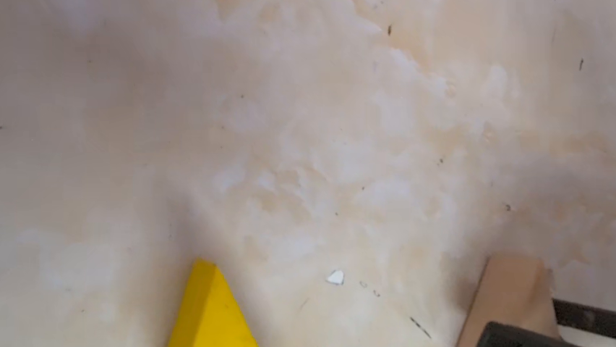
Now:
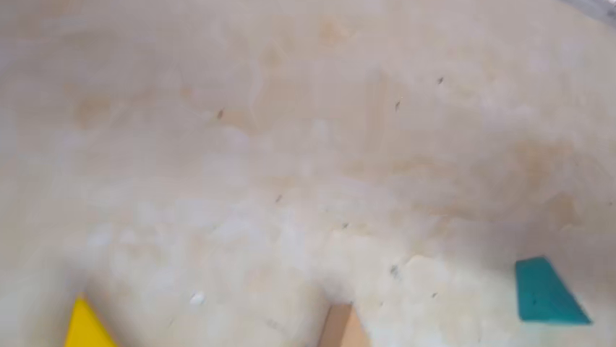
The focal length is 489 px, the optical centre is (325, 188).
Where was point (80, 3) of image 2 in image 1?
out of view
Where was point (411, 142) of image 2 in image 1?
[589, 115]
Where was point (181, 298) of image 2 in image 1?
[318, 275]
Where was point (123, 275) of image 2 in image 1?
[251, 232]
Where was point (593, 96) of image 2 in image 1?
out of view
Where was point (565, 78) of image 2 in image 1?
out of view
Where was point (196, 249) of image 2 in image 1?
[342, 211]
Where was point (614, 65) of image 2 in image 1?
out of view
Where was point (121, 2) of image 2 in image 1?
out of view
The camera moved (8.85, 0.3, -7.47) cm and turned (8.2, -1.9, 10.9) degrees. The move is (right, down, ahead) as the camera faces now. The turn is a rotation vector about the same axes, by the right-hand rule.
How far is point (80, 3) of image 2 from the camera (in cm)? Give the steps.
Same point in image 1: out of view, so can't triangulate
Depth by eye ≈ 27.5 cm
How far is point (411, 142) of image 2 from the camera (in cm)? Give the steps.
Same point in image 1: (589, 115)
Lens distortion: small
With the camera's turn undone = (589, 115) rotated by (-8.2, 1.9, -10.9) degrees = (593, 134)
Shift in x = 593 − 411 = 182 px
Pixels from centre = 593 − 325 = 268 px
Depth = (focal length × move right − pixels from centre × move ahead) ÷ shift = (489 × 8.85 − 268 × (-7.47)) ÷ 182 = (4327.65 − (-2001.96)) ÷ 182 = 6329.61 ÷ 182 = 34.8 cm
